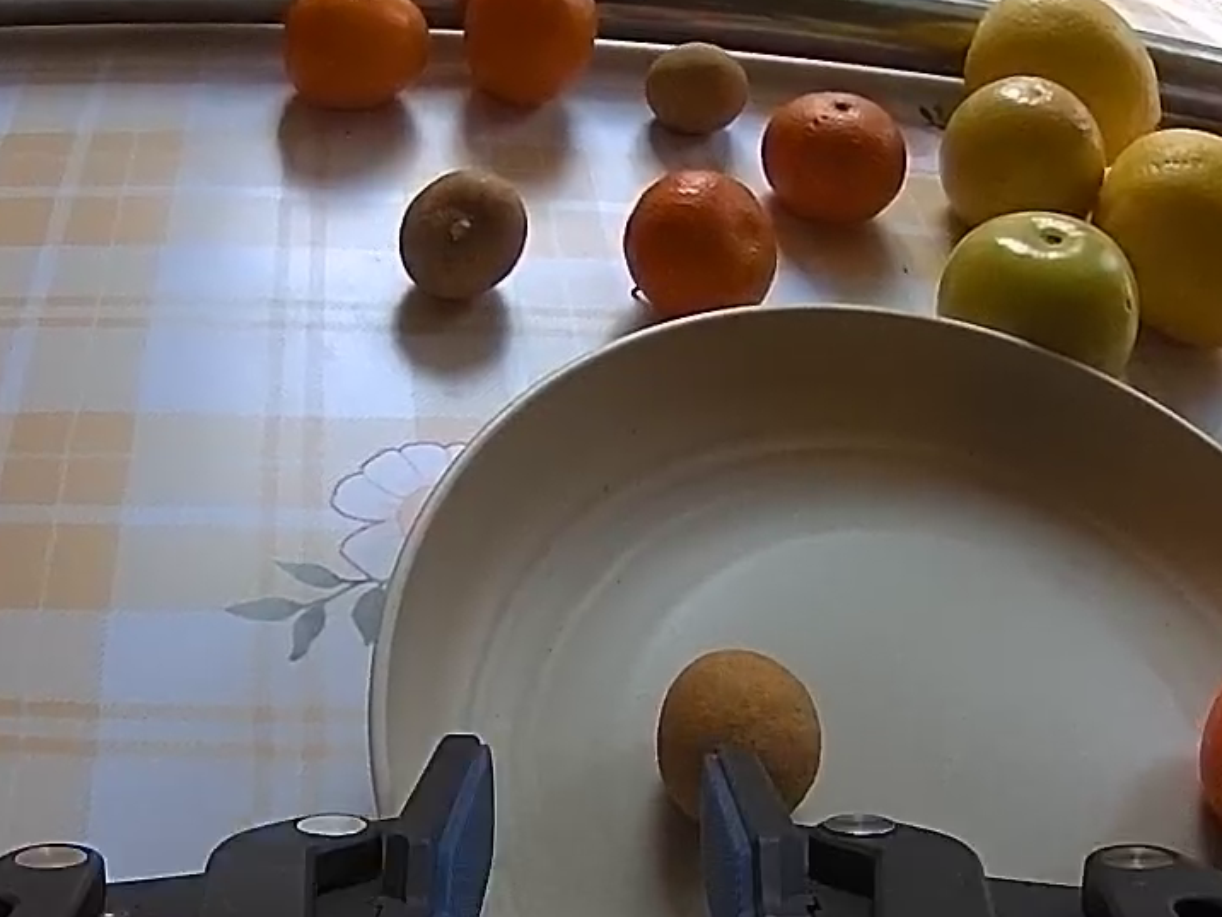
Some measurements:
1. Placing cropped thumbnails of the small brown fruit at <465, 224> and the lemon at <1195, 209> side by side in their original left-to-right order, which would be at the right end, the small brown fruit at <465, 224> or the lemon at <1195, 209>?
The lemon.
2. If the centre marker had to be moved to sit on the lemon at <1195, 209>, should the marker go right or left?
Right.
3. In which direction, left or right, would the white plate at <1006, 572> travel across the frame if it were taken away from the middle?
Right.
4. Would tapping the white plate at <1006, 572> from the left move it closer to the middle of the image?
No.
